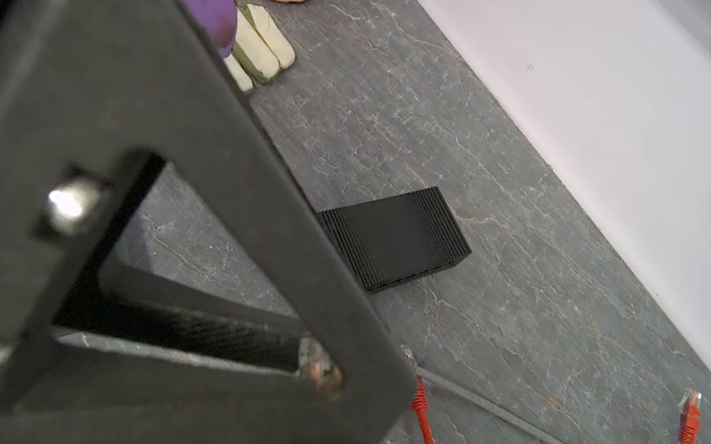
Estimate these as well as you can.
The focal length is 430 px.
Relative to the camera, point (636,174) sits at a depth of 494 mm.
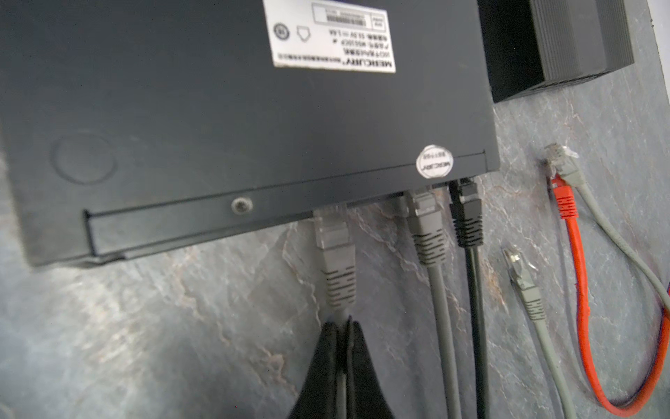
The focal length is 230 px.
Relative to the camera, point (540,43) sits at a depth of 127 mm.
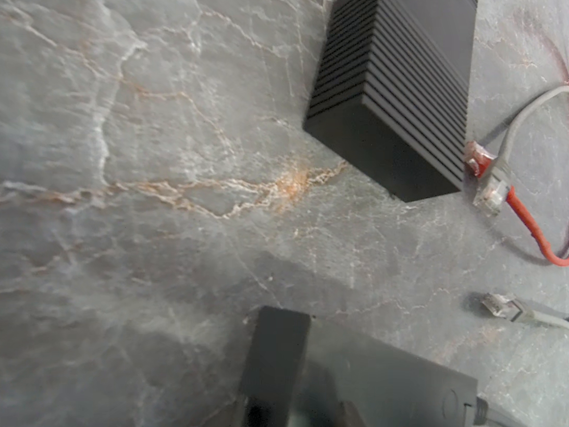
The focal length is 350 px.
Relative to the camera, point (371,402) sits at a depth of 99 mm.
